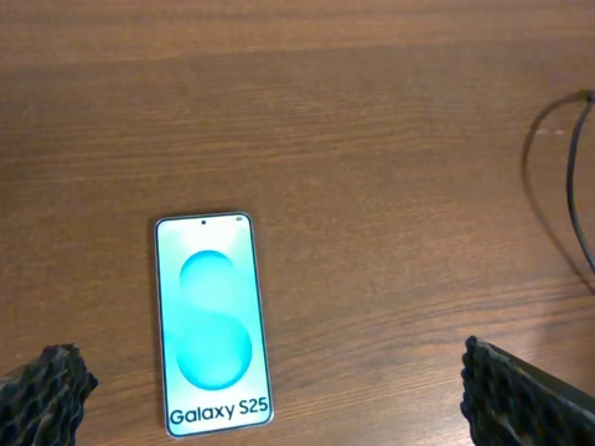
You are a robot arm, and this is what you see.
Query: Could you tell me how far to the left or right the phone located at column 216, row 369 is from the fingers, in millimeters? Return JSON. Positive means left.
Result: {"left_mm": 41}
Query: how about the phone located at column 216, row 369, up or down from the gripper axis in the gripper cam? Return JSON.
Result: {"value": "down"}
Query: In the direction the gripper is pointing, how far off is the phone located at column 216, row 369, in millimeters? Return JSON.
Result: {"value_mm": 127}
